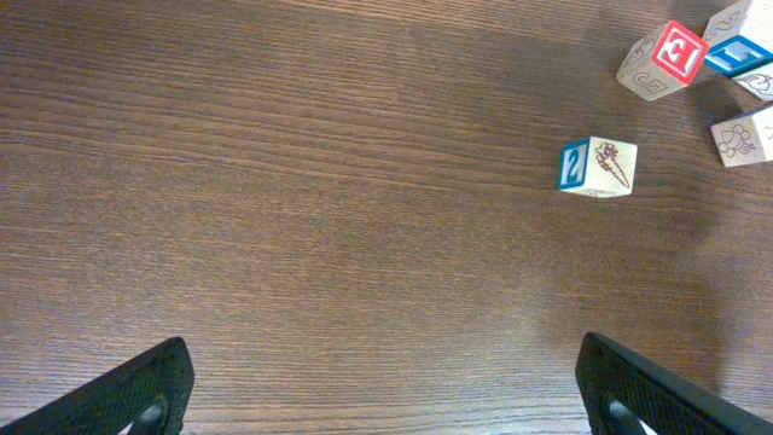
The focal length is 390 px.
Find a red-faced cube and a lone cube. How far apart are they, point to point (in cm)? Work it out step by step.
Red-faced cube: pixel (679, 51), depth ≈ 23.5 cm
Lone cube: pixel (597, 167), depth ≈ 22.7 cm
Offset in the image plane ≈ 9.0 cm
Depth offset = 23.5 - 22.7 = 0.8 cm
Straight-line distance = √(offset in the image plane² + depth offset²) = √(9.0² + 0.8²) = 9.0 cm
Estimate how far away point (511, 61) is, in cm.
25.7
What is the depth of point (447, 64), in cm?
25.2
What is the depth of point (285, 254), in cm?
23.6
